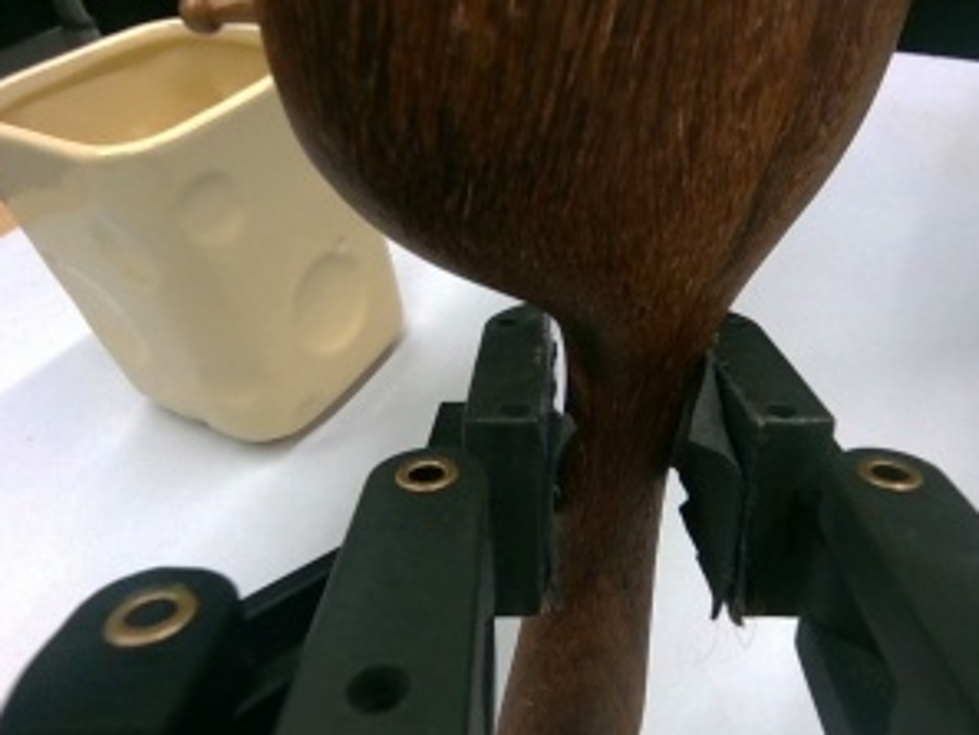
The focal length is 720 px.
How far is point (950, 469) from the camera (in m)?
0.220
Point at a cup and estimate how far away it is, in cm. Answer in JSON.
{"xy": [182, 232], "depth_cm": 18.2}
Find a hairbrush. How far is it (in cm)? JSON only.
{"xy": [594, 182], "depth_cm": 7.1}
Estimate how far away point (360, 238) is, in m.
0.235
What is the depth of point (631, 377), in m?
0.087
